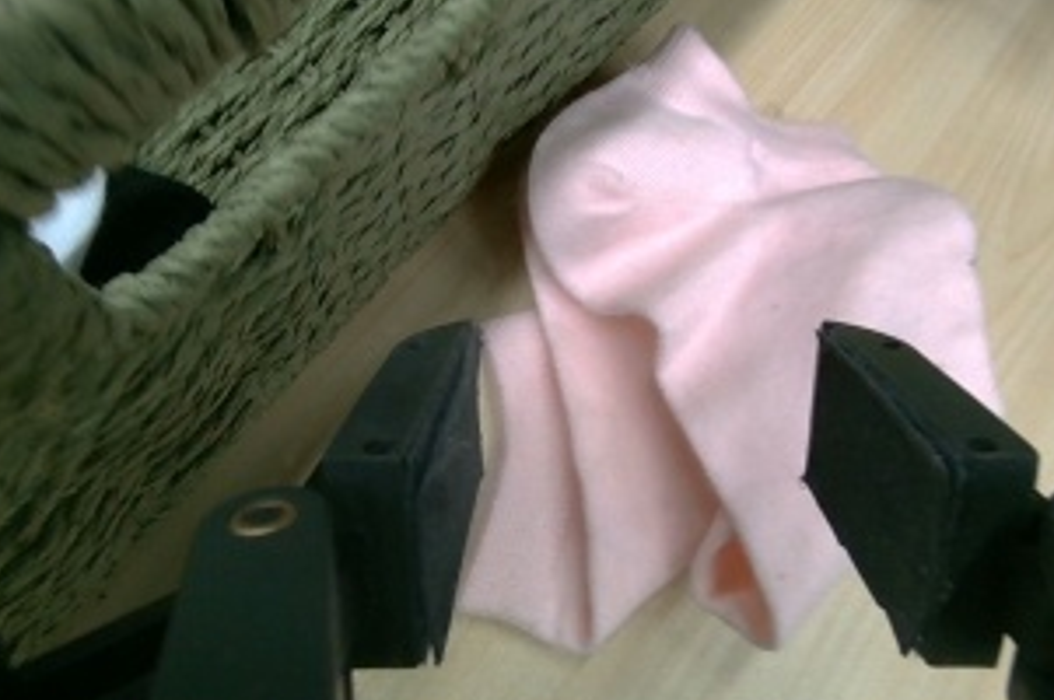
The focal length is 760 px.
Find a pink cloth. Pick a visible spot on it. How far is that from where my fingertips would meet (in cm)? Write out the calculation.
Where the fingertips would meet: at (639, 383), depth: about 11.4 cm
Pink cloth: at (726, 236), depth: about 17.8 cm
Ahead = object depth - fingertip depth = 17.8 - 11.4 = 6.4 cm
Right of the fingertips: about 2.6 cm
Down from the fingertips: about -3.0 cm
Distance = sqrt(ahead^2 + right^2 + down^2) = sqrt(6.4^2 + 2.6^2 + (-3.0)^2) = 7.5 cm
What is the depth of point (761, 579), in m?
0.160
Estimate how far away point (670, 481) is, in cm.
17.5
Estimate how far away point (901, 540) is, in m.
0.078
